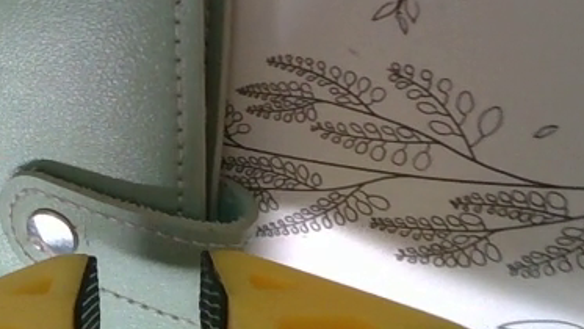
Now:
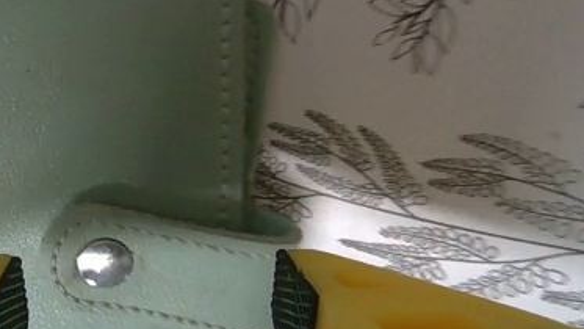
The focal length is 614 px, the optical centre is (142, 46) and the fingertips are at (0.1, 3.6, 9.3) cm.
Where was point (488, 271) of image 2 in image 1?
[317, 200]
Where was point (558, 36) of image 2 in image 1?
out of view
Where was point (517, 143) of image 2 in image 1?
[320, 63]
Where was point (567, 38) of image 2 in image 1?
out of view
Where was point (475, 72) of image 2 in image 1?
out of view
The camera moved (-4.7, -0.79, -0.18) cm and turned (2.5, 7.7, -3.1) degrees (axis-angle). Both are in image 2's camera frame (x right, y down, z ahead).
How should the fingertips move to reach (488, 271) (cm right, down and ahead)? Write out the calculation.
In image 1: (317, 200)
Lens distortion: small
Without the rotation = (317, 200) rotated by (-2.5, -7.7, 3.1) degrees = (223, 231)
Shift in x = 223 - 488 = -265 px
Pixels from centre = 223 - 142 = 81 px
Depth = (focal length × move right - pixels from centre × move ahead) / shift = (614 × (-4.7) - 81 × (-0.18)) / (-265) = (-2885.8 - (-14.58)) / (-265) = -2871.22 / (-265) = 10.8 cm
Right of the camera = (x - centre x) × depth / focal length = (488 - 142) × 10.8 / 614 = 6.1 cm
Down from the camera = (y - centre y) × depth / focal length = (271 - 46) × 10.8 / 614 = 4.0 cm
From the fingertips = (right, down, depth) - fingertips = (6.1, 4.0, 10.8) - (0.1, 3.6, 9.3) = (6.0, 0.4, 1.5) cm
Between the fingers? no
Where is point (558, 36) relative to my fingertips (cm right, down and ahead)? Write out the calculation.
In image 1: out of view, so can't triangulate
Depth ≈ 9.3 cm
Right of the camera = (x - centre x) × depth / focal length = (558 - 142) × 9.3 / 614 = 6.3 cm
Down from the camera = (y - centre y) × depth / focal length = (36 - 46) × 9.3 / 614 = -0.2 cm
From the fingertips = (right, down, depth) - fingertips = (6.3, -0.2, 9.3) - (0.1, 3.6, 9.3) = (6.2, -3.8, 0.0) cm
Between the fingers? no
